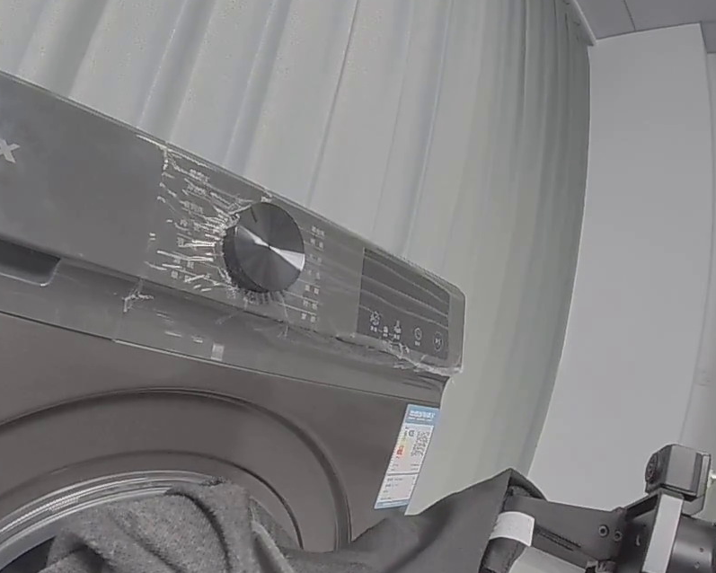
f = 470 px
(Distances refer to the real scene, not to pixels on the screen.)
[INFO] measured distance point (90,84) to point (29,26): 6 in
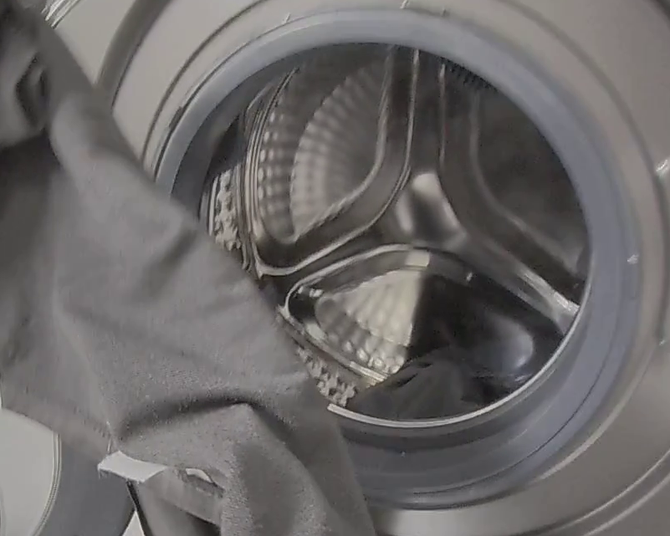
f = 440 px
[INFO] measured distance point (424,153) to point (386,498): 15 in
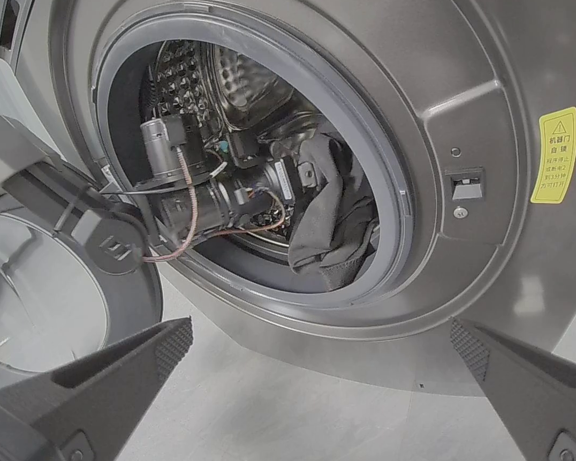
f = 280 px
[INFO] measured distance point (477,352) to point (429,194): 4 in
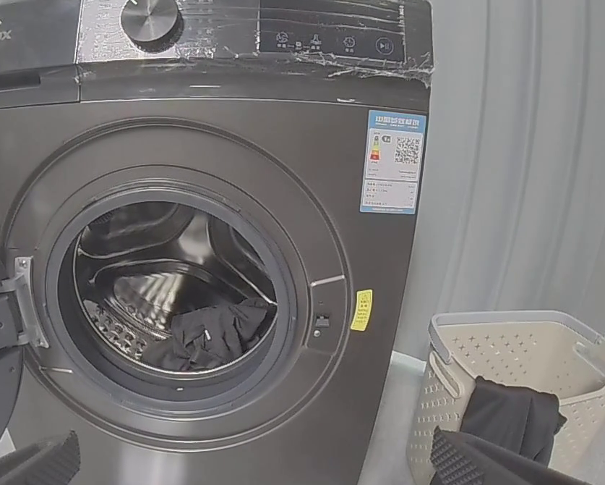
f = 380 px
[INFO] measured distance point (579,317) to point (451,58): 41 in
